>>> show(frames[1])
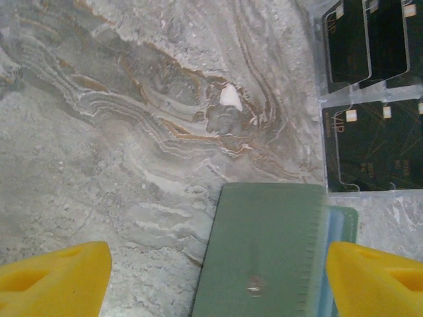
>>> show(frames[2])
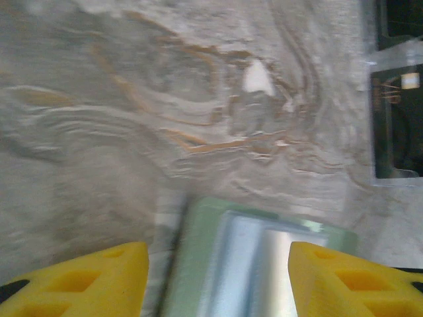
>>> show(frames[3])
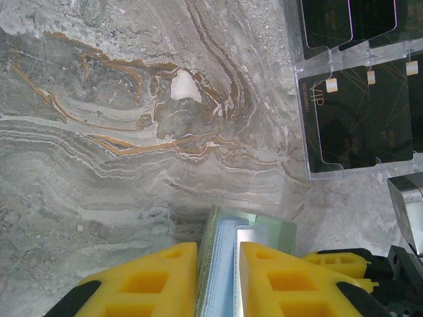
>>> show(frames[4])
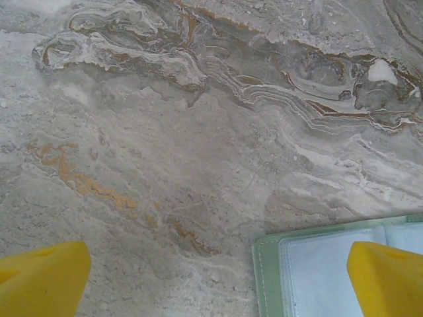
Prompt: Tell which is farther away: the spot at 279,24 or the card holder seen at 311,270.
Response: the spot at 279,24

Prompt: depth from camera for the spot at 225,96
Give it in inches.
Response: roughly 6.4 inches

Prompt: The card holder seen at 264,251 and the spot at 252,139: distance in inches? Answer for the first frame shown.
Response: roughly 3.3 inches

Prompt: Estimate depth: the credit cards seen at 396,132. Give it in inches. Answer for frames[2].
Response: roughly 7.9 inches

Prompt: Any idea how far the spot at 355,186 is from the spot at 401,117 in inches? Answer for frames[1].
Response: roughly 3.1 inches

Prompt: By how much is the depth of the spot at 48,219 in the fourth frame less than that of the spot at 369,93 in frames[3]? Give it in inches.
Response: 2.9 inches

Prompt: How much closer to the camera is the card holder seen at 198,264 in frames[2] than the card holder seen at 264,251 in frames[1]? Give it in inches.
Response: 1.2 inches

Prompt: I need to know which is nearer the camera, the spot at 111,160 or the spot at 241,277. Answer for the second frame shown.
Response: the spot at 111,160

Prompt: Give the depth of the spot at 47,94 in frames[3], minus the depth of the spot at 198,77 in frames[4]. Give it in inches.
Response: -2.4 inches

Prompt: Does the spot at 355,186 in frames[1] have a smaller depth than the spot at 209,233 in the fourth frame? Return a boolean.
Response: false

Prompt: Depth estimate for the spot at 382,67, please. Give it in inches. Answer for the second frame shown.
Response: roughly 7.9 inches

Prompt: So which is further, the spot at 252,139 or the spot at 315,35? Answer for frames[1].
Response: the spot at 315,35

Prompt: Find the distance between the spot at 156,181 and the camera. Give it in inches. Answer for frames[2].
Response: roughly 3.9 inches

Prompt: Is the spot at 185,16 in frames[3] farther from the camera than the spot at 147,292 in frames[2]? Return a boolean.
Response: true

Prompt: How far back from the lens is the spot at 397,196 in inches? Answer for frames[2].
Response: roughly 10.1 inches

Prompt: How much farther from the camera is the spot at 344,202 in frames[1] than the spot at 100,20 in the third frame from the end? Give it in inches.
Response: 7.9 inches

